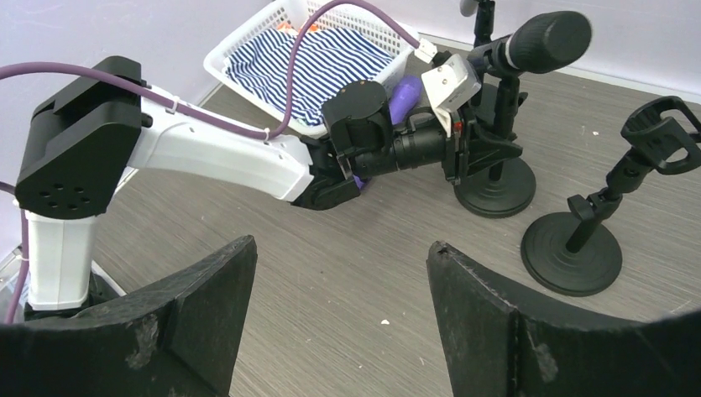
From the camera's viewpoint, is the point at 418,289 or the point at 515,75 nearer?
the point at 515,75

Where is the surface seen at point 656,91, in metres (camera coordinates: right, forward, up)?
(0.469, 0.556, 0.163)

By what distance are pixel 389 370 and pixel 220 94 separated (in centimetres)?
65.9

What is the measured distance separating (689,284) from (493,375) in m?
0.49

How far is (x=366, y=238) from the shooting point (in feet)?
1.77

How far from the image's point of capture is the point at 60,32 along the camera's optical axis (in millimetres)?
608

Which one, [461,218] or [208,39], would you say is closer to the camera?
[461,218]

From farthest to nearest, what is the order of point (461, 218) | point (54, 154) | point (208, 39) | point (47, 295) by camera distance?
point (208, 39) > point (461, 218) > point (47, 295) > point (54, 154)

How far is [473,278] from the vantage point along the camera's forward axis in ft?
0.33

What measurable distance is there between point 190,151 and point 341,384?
1.073 feet

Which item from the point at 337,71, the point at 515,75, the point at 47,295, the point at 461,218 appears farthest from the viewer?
the point at 337,71

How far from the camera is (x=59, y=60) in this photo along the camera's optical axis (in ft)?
2.04

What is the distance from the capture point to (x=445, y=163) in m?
0.43

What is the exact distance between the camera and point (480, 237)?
19.76 inches

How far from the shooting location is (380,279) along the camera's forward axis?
0.50m

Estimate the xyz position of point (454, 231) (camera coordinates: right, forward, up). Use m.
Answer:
(0.148, 0.515, -0.047)

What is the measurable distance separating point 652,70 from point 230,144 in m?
0.64

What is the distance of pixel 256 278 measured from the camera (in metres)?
0.55

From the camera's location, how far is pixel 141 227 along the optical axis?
0.65 metres

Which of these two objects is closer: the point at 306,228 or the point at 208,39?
the point at 306,228

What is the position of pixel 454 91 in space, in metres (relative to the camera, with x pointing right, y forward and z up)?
(0.100, 0.349, 0.103)

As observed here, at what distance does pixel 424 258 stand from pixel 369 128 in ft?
0.71

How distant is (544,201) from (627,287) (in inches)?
5.58
